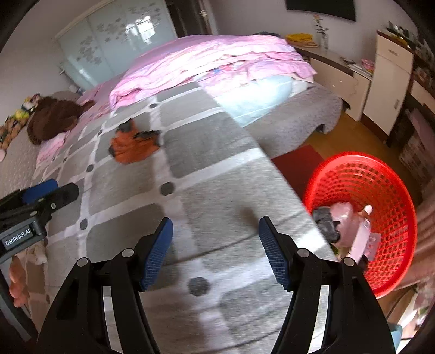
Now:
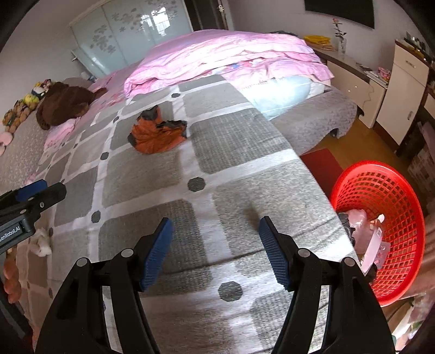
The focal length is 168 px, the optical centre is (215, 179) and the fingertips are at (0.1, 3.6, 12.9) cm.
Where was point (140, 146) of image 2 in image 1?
[119, 157]
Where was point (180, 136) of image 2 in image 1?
[153, 145]
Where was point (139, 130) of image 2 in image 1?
[118, 142]
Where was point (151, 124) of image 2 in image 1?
[128, 136]
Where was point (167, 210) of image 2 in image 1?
[143, 214]
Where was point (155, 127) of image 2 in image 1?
[132, 138]
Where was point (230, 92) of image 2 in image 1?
[202, 98]
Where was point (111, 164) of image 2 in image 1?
[95, 175]
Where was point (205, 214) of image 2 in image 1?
[174, 216]
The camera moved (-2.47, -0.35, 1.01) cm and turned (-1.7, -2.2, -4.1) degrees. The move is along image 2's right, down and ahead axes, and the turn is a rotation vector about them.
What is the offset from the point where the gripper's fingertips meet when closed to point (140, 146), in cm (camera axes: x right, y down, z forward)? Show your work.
In image 1: (119, 157)
Lens distortion: too large to triangulate
Estimated depth ~ 18.5 cm
Right of the camera ~ -9.1 cm
Down from the camera ~ -4.0 cm
From the fingertips = (right, down, depth) - fingertips = (-9.1, -4.0, 18.5) - (0.1, 3.6, 12.9) = (-9.2, -7.6, 5.6) cm
Between the fingers? no
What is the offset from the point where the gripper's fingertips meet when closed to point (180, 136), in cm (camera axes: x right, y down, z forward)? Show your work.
In image 1: (153, 145)
Lens distortion: too large to triangulate
Estimated depth ~ 17.3 cm
Right of the camera ~ -3.8 cm
Down from the camera ~ -4.6 cm
From the fingertips = (right, down, depth) - fingertips = (-3.8, -4.6, 17.3) - (0.1, 3.6, 12.9) = (-3.9, -8.2, 4.4) cm
Between the fingers? no
